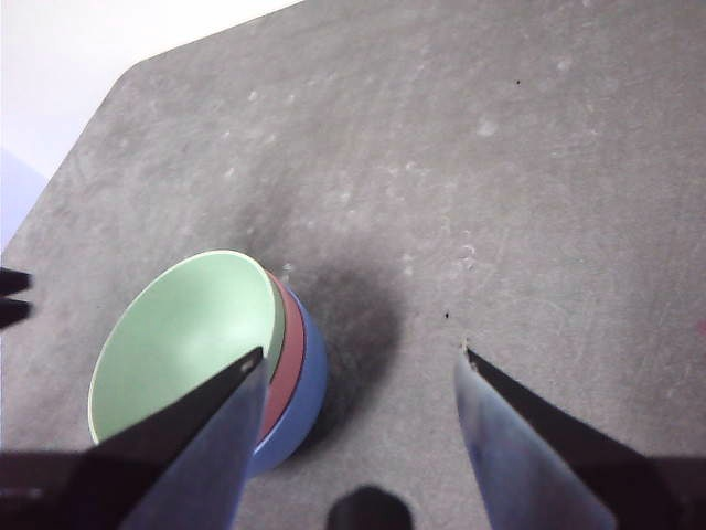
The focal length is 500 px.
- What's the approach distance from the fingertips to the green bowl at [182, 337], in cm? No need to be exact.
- Around 23 centimeters forward.
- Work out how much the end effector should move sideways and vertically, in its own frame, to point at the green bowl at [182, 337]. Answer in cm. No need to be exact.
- Shift 14 centimeters to the left and 12 centimeters down.
